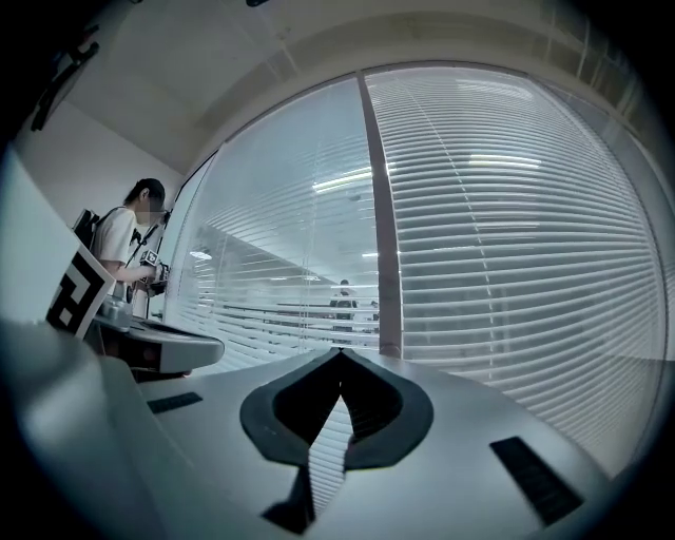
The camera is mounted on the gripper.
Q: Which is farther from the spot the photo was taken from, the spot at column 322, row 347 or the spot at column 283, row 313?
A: the spot at column 283, row 313
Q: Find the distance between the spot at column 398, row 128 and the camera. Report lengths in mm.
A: 323 mm
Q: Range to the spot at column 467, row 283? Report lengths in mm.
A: 210 mm
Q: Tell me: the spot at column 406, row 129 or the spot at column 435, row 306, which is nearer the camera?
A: the spot at column 435, row 306
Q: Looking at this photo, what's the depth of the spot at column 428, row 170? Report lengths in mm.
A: 269 mm
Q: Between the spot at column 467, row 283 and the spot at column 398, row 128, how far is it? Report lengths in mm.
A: 410 mm
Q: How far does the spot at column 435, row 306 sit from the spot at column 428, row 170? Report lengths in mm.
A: 266 mm
